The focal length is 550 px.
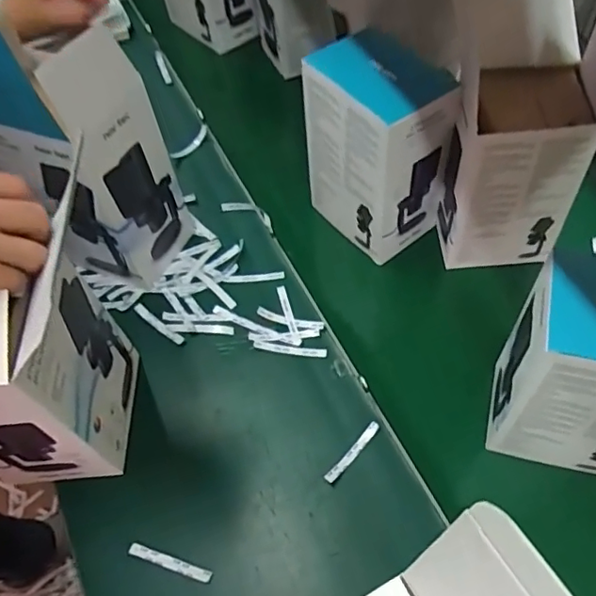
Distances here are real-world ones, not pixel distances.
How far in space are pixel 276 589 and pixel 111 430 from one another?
233mm

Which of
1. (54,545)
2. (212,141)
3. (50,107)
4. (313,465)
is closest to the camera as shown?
(50,107)

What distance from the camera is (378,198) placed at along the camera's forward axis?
69.8cm

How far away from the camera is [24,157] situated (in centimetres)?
63.2

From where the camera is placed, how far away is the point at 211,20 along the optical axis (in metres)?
1.065

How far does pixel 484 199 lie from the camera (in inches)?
25.34

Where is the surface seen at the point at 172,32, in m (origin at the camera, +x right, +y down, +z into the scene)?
(-0.227, -0.500, 1.141)

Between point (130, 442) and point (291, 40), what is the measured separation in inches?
27.51

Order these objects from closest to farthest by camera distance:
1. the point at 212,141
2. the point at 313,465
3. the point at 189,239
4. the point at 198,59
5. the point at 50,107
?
the point at 50,107, the point at 313,465, the point at 189,239, the point at 212,141, the point at 198,59

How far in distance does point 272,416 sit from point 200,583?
0.191 meters

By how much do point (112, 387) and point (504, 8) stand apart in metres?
0.639

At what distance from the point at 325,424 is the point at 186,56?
863 millimetres

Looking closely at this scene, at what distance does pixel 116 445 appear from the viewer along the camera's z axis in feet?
1.959

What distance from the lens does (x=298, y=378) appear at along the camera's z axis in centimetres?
67.8

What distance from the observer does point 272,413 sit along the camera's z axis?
0.660 m

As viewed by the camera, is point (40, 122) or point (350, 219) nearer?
point (40, 122)

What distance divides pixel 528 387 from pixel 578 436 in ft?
0.312

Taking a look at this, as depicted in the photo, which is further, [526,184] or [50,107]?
[526,184]

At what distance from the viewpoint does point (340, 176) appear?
0.733 meters

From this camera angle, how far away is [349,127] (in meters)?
0.639

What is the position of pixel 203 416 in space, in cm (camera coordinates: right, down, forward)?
(-10.9, 14.5, 67.6)

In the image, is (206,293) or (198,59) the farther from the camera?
(198,59)

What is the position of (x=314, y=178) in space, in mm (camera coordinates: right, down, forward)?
(28, -163, 784)
